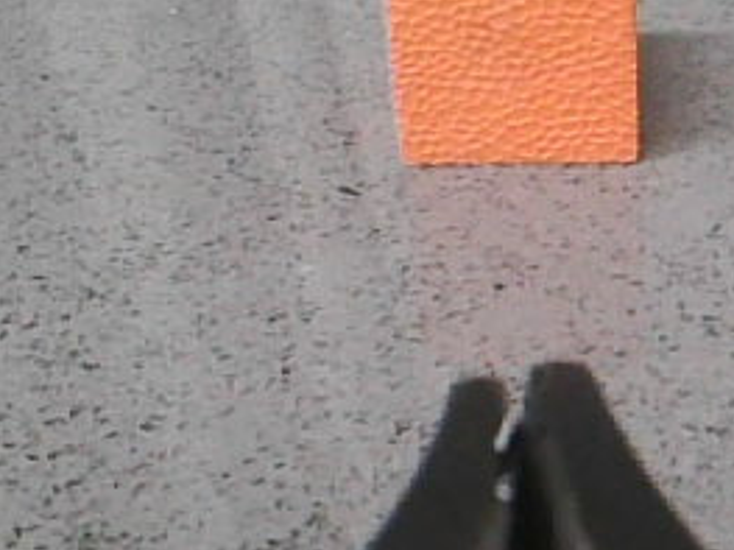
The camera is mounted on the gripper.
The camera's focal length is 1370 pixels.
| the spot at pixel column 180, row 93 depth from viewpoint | 39.3cm |
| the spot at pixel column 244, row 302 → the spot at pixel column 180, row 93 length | 11.3cm |
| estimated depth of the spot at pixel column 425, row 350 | 27.7cm |
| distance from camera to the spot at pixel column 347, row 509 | 24.1cm |
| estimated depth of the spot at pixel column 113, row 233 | 33.1cm |
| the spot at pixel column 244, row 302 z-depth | 29.9cm |
